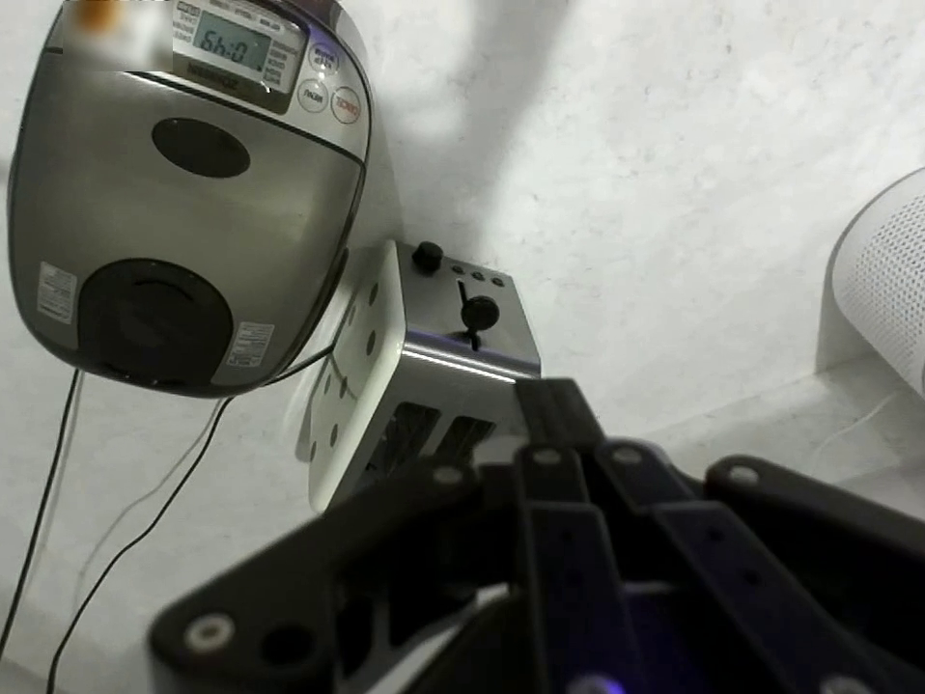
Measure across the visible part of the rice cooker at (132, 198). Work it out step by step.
Actual size ≈ 22.9 cm
Opposite edges: (8, 198), (358, 198)
Size in the image = 358 − 8 = 350 px
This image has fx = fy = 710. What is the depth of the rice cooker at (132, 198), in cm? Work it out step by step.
Distance from the camera = focal length × actual size ÷ size in the image = 710 × 22.9 ÷ 350 = 46.5 cm
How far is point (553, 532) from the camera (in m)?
0.098
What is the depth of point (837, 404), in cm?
84.3
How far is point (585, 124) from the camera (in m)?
0.658
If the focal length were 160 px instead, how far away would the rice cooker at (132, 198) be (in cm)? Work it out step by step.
Distance from the camera = focal length × actual size ÷ size in the image = 160 × 22.9 ÷ 350 = 10.5 cm
